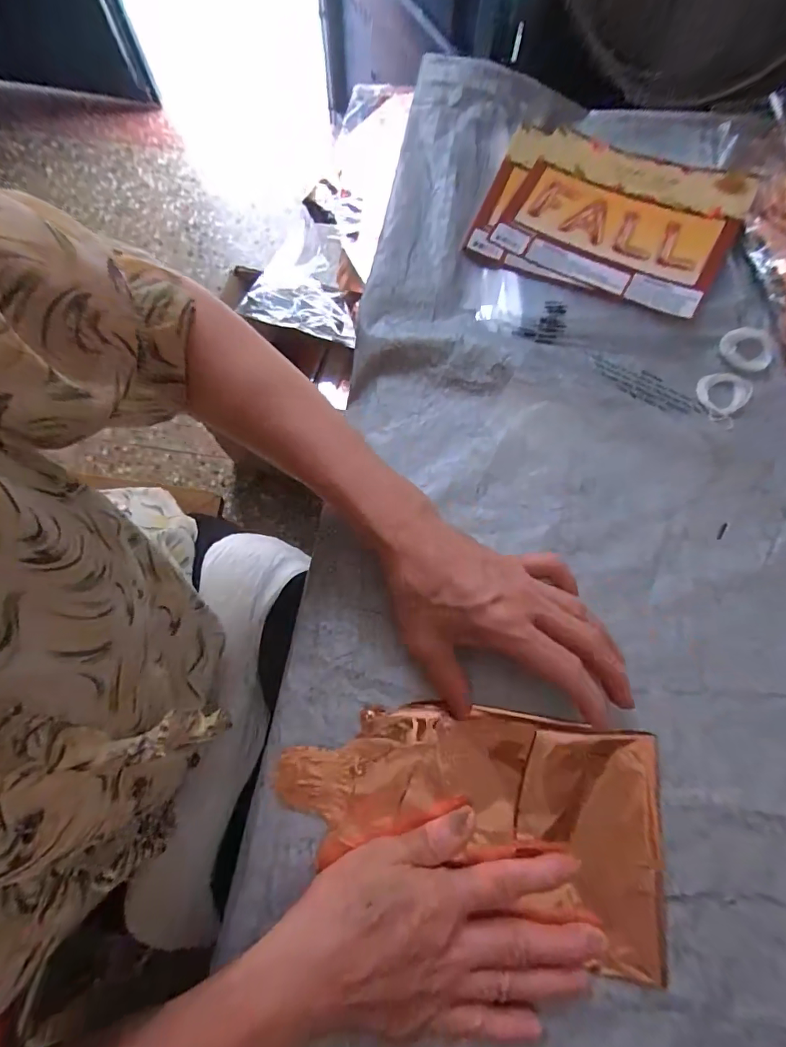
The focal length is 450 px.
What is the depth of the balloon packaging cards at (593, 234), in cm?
41.6
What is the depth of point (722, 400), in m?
0.366
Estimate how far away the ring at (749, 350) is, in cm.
37.9
